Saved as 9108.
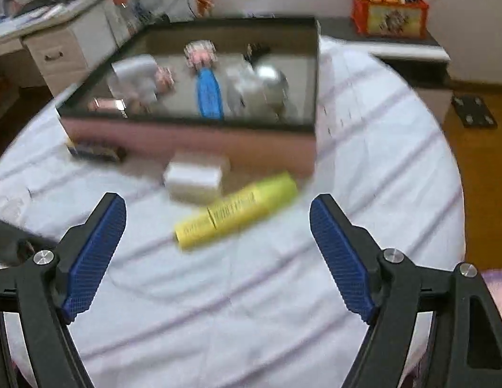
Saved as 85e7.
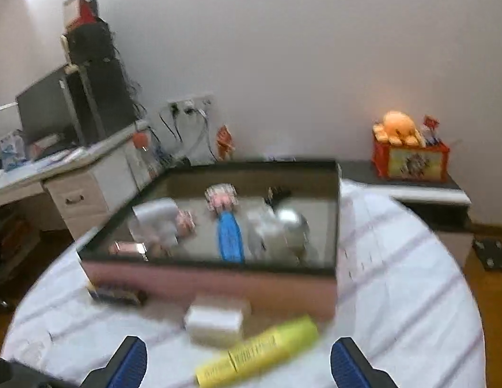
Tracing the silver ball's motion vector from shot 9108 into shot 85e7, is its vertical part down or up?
Down

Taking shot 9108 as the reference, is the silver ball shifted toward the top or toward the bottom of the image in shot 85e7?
Toward the bottom

